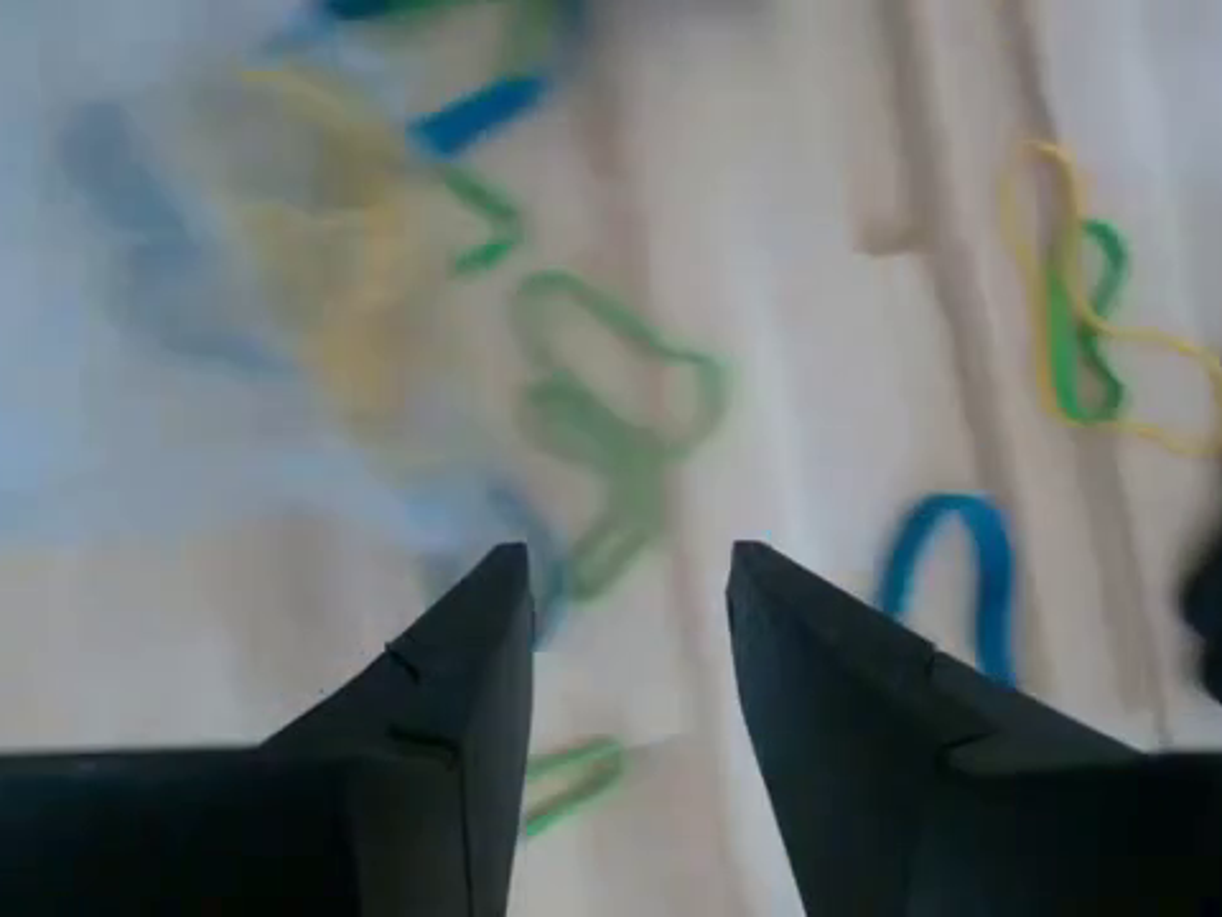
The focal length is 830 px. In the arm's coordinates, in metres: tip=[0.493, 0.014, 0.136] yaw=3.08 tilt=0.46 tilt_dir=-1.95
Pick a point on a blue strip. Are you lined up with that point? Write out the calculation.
Blue strip: at (943, 505)
Spot straight below the gripper: (527, 551)
Error right in the image ≈ 0.139 m
Error up in the image ≈ 0.015 m
Image right, in the arm's axes = (cos(yaw), sin(yaw)) = (cos(3.08), sin(3.08)) = (-0.998, 0.062)
Image up, in the arm's axes = (-sin(yaw), cos(yaw)) = (-0.062, -0.998)
Move = error right · image right + error up · image up = 0.139 · (-0.998, 0.062) + 0.015 · (-0.062, -0.998) = (-0.140, -0.006) m
Target = tip + move = (0.493, 0.014) + (-0.140, -0.006) = (0.353, 0.008) m
Distance to move = √((-0.140)² + (-0.006)²) = 0.140 m
Lined up (within 0.02 m)? 0.140 ≥ 0.02, so no
